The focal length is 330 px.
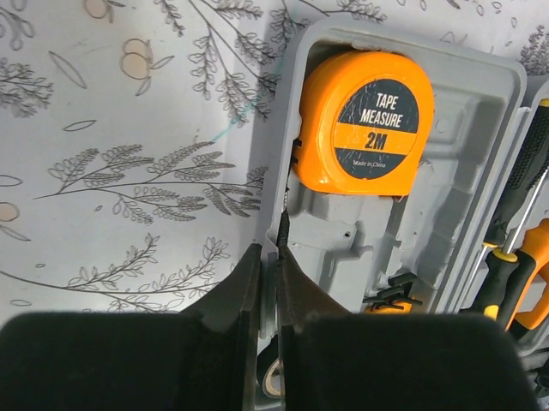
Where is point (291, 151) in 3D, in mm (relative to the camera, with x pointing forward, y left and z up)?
(130, -6, 23)

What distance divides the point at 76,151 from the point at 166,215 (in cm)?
4.2

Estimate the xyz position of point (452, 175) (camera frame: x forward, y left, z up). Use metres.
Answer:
(0.183, -0.097, 0.019)

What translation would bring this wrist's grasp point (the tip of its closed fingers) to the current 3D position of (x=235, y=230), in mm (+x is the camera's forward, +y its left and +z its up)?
(10, 16, 9)

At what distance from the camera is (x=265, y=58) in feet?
0.437

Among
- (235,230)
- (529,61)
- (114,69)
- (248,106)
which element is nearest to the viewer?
(114,69)

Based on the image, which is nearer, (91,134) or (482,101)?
(91,134)

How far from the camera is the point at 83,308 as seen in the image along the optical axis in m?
0.148

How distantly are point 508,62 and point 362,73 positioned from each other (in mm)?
83

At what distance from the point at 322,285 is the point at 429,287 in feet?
0.237

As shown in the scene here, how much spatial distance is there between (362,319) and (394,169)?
4.79 inches

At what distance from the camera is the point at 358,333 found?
33 millimetres

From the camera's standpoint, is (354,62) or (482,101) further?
(482,101)

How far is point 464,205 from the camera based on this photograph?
18.1cm

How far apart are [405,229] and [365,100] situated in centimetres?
8.5

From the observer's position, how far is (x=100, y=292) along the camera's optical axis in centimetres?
14.8

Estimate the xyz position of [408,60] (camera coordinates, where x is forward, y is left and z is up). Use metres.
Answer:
(0.127, -0.051, 0.058)

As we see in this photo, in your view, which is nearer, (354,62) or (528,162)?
(354,62)

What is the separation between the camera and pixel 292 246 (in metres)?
0.165

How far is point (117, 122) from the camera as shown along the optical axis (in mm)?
124

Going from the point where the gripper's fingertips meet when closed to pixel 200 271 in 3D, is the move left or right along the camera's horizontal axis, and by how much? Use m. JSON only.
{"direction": "left", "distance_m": 0.033}

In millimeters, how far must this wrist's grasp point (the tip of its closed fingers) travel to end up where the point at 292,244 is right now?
19

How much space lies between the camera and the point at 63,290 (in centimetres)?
14.2

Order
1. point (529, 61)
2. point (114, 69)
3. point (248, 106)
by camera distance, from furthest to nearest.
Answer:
point (529, 61) → point (248, 106) → point (114, 69)

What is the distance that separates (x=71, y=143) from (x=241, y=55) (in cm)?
7.2

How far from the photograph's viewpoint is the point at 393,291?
19.9 centimetres

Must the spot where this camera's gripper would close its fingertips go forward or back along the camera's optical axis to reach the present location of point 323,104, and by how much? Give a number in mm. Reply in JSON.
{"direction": "back", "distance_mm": 28}
